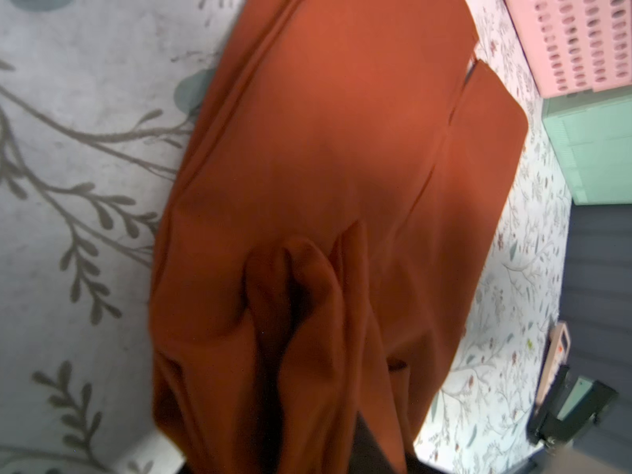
What move in the plane normal to the approach direction makes the tool tip face the pink basket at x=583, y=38 head-on? I need it in inches. Leave out the unit. Positive means right and down. Answer: [12.1, -5.3]
Is the pink basket still farther away than 24 inches along the line the tool tip is pointing? Answer: Nope.
